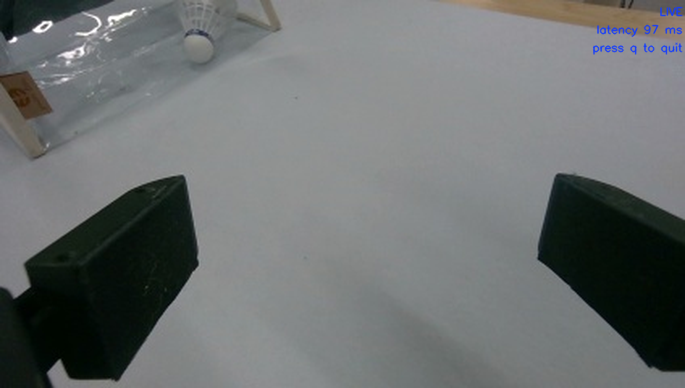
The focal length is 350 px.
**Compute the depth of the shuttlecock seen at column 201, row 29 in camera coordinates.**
32.7cm

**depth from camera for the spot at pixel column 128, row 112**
29.6cm

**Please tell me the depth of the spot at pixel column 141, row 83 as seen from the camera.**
32.5cm

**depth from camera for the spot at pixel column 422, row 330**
14.8cm

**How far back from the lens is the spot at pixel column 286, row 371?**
14.4cm

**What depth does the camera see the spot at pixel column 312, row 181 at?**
21.5cm

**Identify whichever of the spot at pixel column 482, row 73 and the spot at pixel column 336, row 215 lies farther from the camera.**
the spot at pixel column 482, row 73

